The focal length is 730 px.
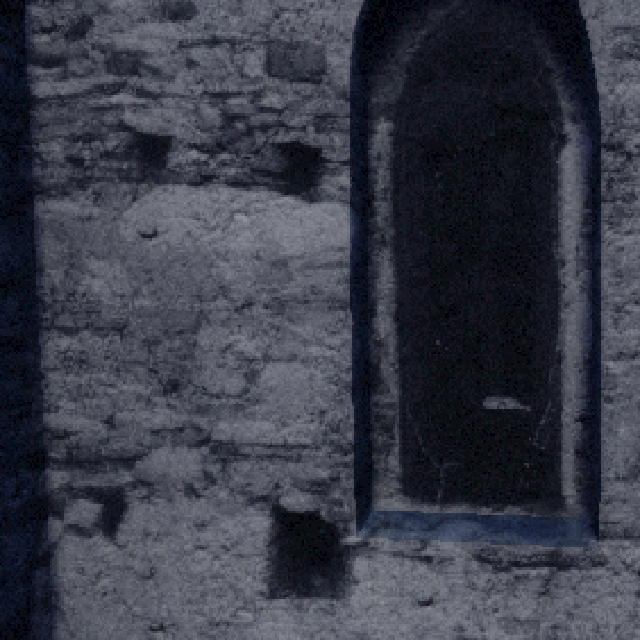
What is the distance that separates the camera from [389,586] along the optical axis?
321cm

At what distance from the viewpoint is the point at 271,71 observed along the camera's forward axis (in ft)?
10.6

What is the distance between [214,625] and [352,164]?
2.17 metres

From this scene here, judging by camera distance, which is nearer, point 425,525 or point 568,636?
point 568,636

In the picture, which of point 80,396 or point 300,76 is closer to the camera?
point 300,76

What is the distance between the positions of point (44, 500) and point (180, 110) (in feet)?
6.08

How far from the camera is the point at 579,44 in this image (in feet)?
10.2

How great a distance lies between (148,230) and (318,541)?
156 cm

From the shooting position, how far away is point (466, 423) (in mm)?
3471

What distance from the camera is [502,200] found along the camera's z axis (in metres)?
3.37

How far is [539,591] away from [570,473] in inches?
23.8

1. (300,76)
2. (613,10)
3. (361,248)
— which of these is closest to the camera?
(613,10)

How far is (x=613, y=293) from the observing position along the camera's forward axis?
114 inches

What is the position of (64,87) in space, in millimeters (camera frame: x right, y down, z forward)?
(-1059, -1007, 3481)

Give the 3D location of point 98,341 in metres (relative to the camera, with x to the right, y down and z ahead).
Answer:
(-0.94, 0.10, 3.50)

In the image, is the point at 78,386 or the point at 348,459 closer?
the point at 348,459

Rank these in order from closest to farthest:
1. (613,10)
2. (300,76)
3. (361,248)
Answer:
(613,10) → (300,76) → (361,248)

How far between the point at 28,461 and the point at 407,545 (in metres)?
1.70

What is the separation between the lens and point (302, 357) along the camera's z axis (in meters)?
3.26

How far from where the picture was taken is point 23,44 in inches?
138

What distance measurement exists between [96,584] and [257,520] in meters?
0.82

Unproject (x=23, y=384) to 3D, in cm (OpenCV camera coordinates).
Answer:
(-123, 29, 347)

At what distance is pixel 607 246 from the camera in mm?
2894
